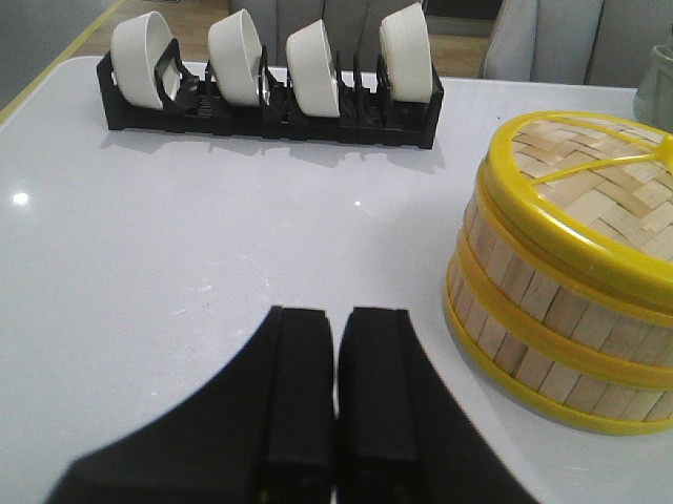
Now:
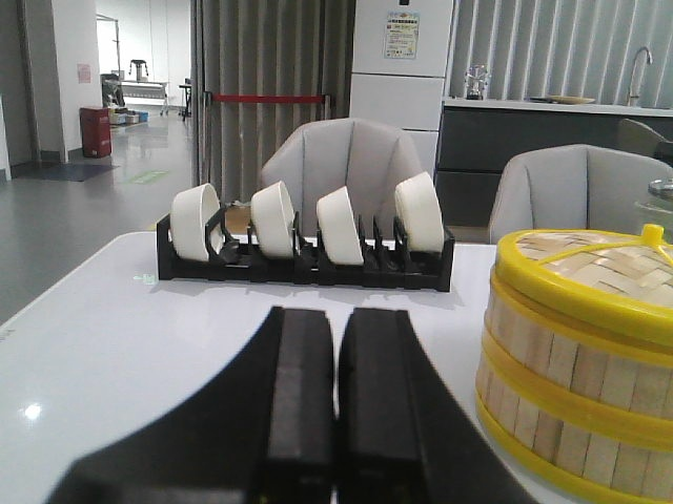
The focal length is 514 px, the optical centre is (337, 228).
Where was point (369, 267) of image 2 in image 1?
[346, 119]
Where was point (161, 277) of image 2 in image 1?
[111, 127]
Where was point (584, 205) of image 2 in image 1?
[594, 26]
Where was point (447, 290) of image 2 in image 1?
[429, 147]
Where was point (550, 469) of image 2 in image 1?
[507, 380]
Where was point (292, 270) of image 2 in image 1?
[260, 122]
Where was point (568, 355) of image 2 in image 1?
[546, 293]
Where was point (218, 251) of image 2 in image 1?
[173, 96]
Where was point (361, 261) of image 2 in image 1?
[337, 115]
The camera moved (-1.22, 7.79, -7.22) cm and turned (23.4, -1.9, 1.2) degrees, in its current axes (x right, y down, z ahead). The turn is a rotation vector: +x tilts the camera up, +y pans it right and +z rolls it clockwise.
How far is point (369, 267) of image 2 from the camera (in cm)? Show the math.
Same point in image 1: (346, 119)
Lens distortion: small
Without the rotation = (346, 119) rotated by (-23.4, 1.9, -1.2) degrees = (363, 332)
Parallax in y = 332 − 267 = 65 px
Pixels from centre = 332 − 228 = 104 px
Depth = (focal length × move down − pixels from centre × move ahead) ÷ parallax = (514 × 7.79 − 104 × (-7.22)) ÷ 65 = (4004.06 − (-750.88)) ÷ 65 = 4754.94 ÷ 65 = 73.2 cm
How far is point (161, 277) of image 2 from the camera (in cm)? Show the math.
Same point in image 1: (111, 127)
Lens distortion: small
Without the rotation = (111, 127) rotated by (-23.4, 1.9, -1.2) degrees = (130, 344)
Parallax in y = 344 − 277 = 67 px
Pixels from centre = 344 − 228 = 116 px
Depth = (focal length × move down − pixels from centre × move ahead) ÷ parallax = (514 × 7.79 − 116 × (-7.22)) ÷ 67 = (4004.06 − (-837.52)) ÷ 67 = 4841.58 ÷ 67 = 72.3 cm
